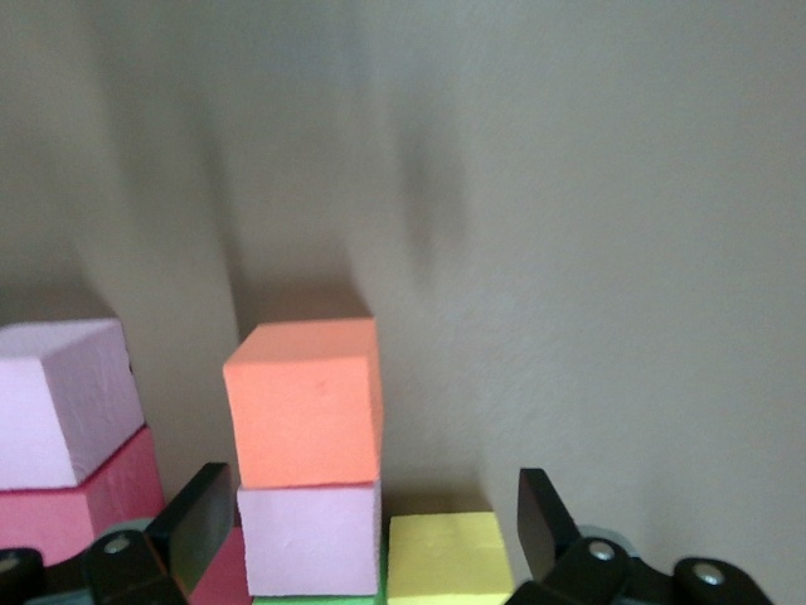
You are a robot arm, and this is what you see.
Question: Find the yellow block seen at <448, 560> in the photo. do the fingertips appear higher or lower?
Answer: The fingertips are higher in the photo.

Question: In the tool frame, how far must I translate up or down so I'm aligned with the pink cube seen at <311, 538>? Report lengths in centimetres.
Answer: Go 4.8 centimetres down.

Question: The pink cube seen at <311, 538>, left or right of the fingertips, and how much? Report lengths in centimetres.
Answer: Just about 3.3 centimetres to the left.

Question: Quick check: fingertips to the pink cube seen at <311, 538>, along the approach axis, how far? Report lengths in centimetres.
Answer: Approximately 5.3 centimetres.

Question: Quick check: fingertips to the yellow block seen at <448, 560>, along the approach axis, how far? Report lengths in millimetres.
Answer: The yellow block seen at <448, 560>: 81 millimetres.

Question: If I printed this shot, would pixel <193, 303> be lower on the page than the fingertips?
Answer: No.

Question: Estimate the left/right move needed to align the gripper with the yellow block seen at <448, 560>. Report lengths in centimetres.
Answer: About 3.2 centimetres to the right.

